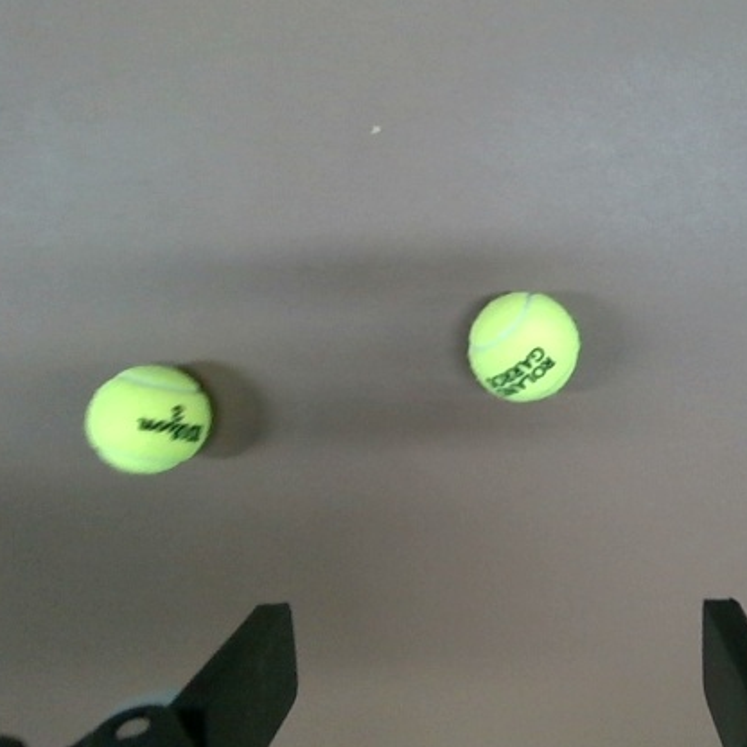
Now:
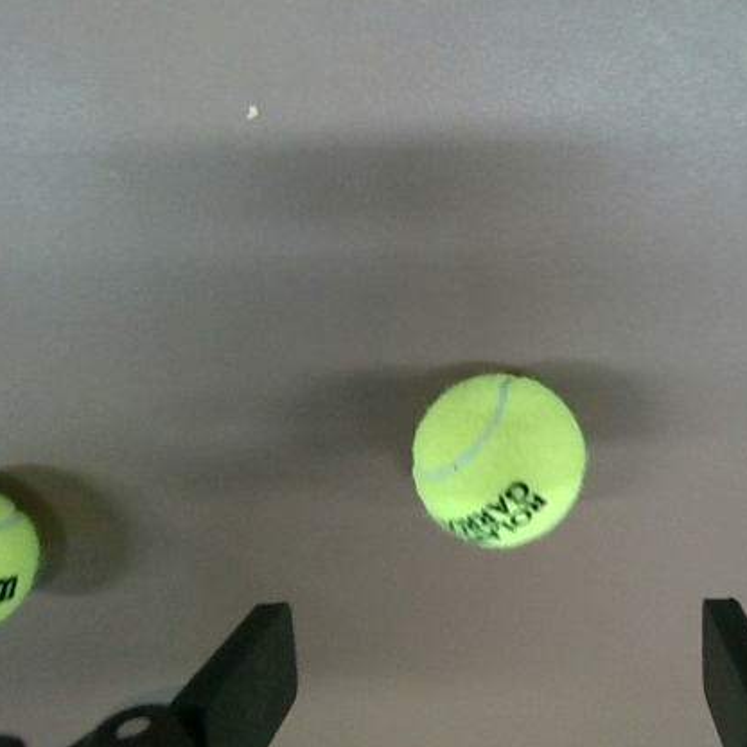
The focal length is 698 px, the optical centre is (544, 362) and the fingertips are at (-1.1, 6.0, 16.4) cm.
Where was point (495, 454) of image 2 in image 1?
[523, 332]
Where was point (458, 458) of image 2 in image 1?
[500, 335]
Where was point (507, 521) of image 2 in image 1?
[530, 374]
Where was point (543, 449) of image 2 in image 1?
[554, 330]
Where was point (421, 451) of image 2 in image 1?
[475, 334]
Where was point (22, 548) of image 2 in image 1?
[204, 410]
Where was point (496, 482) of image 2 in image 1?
[523, 346]
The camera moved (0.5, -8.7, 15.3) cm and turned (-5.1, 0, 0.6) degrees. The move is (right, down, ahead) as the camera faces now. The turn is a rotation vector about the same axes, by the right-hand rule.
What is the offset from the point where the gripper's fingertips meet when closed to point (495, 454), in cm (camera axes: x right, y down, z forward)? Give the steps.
Same point in image 1: (523, 332)
Lens distortion: small
Corrected for the turn = (523, 332) rotated by (5.1, 0, -0.6) degrees = (522, 270)
Disparity in y = 270 − 454 = -184 px
Pixels from centre = 270 − 362 = -92 px
Depth = (focal length × move down − pixels from centre × move ahead) ÷ disparity = (698 × (-8.7) − (-92) × 15.3) ÷ (-184) = (-6072.6 − (-1407.6)) ÷ (-184) = -4665 ÷ (-184) = 25.4 cm
Right of the camera = (x − centre x) × depth ÷ focal length = (495 − 544) × 25.4 ÷ 698 = -1.8 cm
Down from the camera = (y − centre y) × depth ÷ focal length = (454 − 362) × 25.4 ÷ 698 = 3.3 cm
Offset = (right, down, depth) − fingertips = (-1.8, 3.3, 25.4) − (-1.1, 6.0, 16.4) = (-0.7, -2.7, 9.0) cm
Would the fingertips close on that exact spot? no
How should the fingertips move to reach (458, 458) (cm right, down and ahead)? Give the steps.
Same point in image 1: (500, 335)
Lens distortion: small
Corrected for the turn = (500, 335) rotated by (5.1, 0, -0.6) degrees = (499, 273)
Disparity in y = 273 − 458 = -185 px
Pixels from centre = 273 − 362 = -89 px
Depth = (focal length × move down − pixels from centre × move ahead) ÷ disparity = (698 × (-8.7) − (-89) × 15.3) ÷ (-185) = (-6072.6 − (-1361.7)) ÷ (-185) = -4710.9 ÷ (-185) = 25.5 cm
Right of the camera = (x − centre x) × depth ÷ focal length = (458 − 544) × 25.5 ÷ 698 = -3.1 cm
Down from the camera = (y − centre y) × depth ÷ focal length = (458 − 362) × 25.5 ÷ 698 = 3.5 cm
Offset = (right, down, depth) − fingertips = (-3.1, 3.5, 25.5) − (-1.1, 6.0, 16.4) = (-2.0, -2.5, 9.1) cm
Would the fingertips close on that exact spot? no
